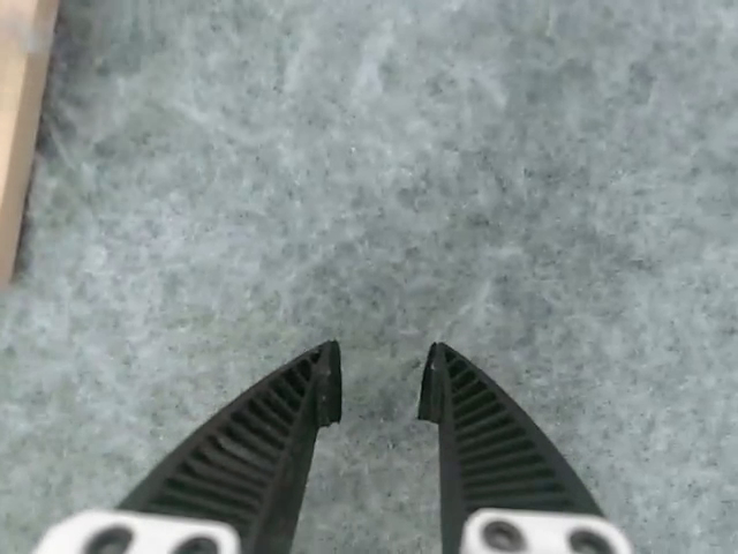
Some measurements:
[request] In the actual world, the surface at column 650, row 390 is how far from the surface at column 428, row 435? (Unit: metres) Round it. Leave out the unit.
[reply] 0.07
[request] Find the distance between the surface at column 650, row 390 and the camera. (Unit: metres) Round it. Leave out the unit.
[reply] 0.15
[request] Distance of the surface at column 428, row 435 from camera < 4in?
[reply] no
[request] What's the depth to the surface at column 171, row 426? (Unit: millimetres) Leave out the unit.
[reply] 134
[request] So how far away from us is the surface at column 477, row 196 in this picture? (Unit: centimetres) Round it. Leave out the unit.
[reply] 14
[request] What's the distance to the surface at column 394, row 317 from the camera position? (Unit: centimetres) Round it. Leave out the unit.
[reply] 14
